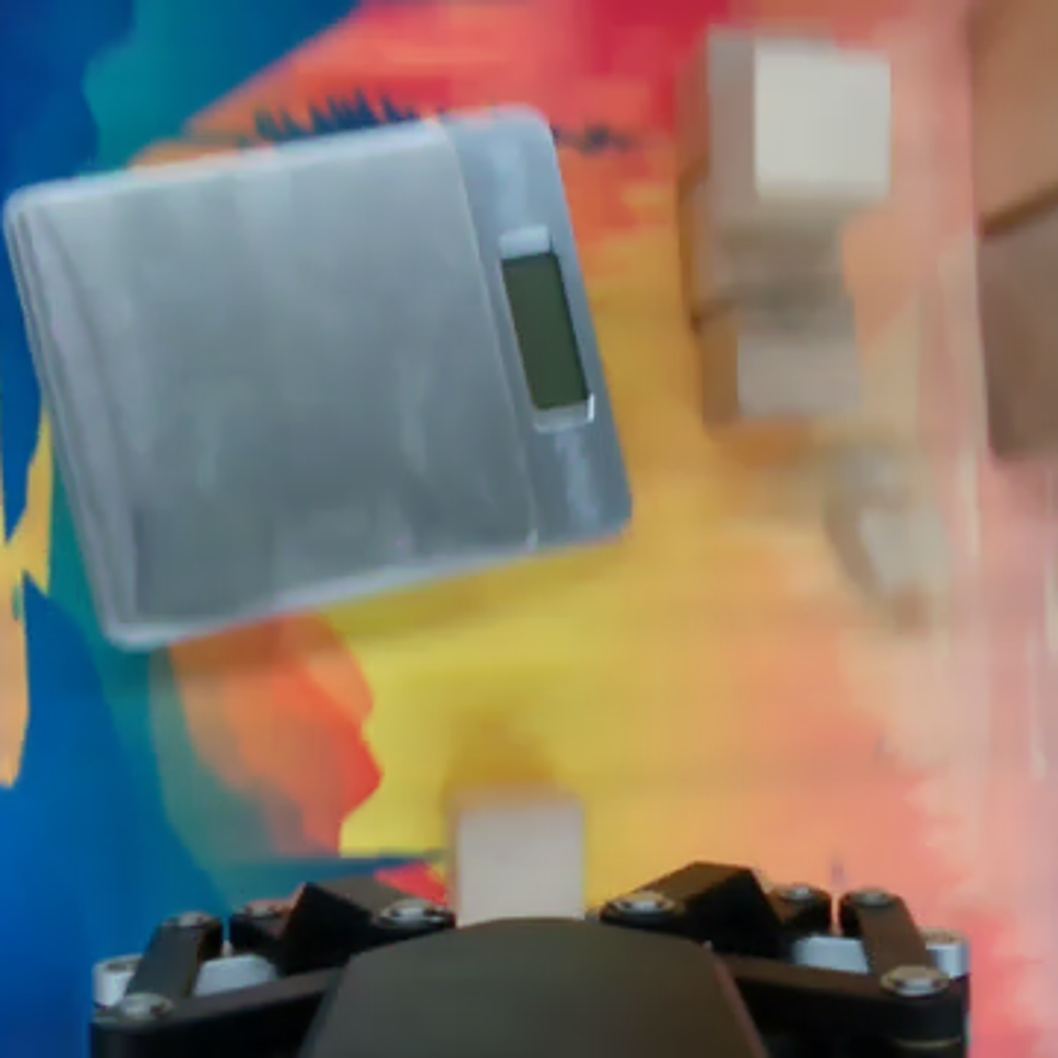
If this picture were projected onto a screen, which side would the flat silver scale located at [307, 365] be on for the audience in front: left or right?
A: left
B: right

A: left

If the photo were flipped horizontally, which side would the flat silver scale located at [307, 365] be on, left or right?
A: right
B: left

A: right

